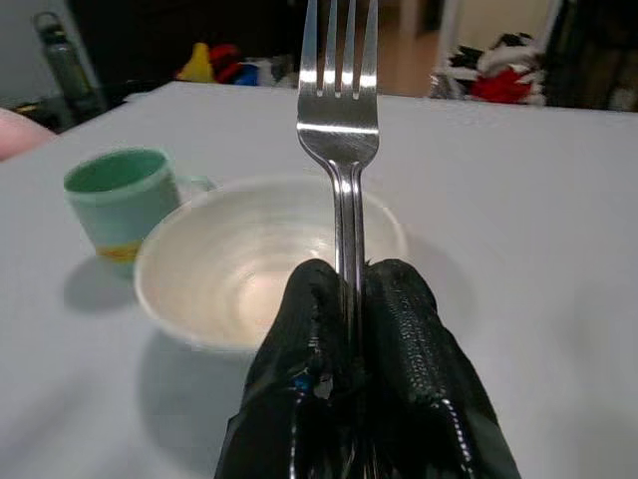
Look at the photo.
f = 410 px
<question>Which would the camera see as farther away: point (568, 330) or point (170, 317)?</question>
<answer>Point (568, 330)</answer>
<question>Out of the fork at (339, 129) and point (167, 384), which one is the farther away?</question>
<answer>Point (167, 384)</answer>
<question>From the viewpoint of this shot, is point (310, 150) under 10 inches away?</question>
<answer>Yes</answer>
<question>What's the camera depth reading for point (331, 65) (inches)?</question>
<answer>4.7 inches</answer>
